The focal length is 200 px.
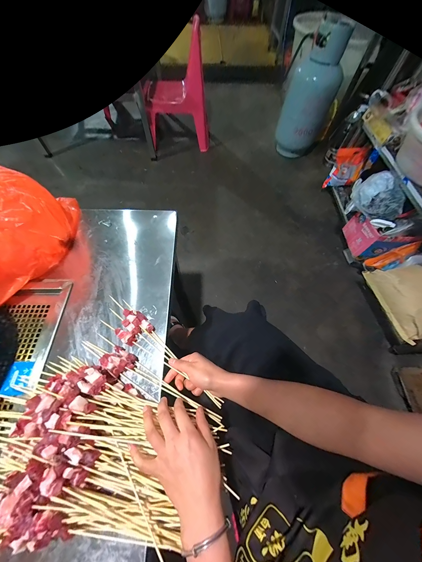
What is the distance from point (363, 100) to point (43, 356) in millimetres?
1836

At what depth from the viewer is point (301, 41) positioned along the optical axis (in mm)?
1267

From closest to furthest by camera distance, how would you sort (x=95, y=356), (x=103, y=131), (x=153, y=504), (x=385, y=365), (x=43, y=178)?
(x=153, y=504), (x=95, y=356), (x=385, y=365), (x=43, y=178), (x=103, y=131)

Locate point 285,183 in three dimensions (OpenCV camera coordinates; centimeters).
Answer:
(55.8, -73.1, 147.7)

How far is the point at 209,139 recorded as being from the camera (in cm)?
156.2

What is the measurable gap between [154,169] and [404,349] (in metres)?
1.880

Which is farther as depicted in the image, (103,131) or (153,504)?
(103,131)

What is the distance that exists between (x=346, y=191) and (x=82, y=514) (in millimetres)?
1713

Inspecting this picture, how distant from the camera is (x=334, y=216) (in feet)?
4.548

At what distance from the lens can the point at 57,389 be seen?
30.1 cm

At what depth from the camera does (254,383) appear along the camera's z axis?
32.9 centimetres

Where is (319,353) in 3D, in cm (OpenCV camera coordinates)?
(53.0, 35.4, 97.1)

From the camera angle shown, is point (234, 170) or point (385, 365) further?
point (234, 170)

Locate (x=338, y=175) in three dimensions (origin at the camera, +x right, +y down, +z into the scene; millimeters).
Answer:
(807, -667, 1253)

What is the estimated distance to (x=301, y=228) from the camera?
1314 mm

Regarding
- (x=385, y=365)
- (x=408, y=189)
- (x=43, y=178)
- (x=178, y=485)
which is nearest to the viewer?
(x=178, y=485)

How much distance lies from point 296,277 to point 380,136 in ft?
2.496

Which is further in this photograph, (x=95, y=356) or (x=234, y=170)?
(x=234, y=170)

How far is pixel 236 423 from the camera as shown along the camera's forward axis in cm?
37.6

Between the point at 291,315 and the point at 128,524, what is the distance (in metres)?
0.956

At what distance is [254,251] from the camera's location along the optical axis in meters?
1.233

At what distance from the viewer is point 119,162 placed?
1.524 m

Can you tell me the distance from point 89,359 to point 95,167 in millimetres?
1740
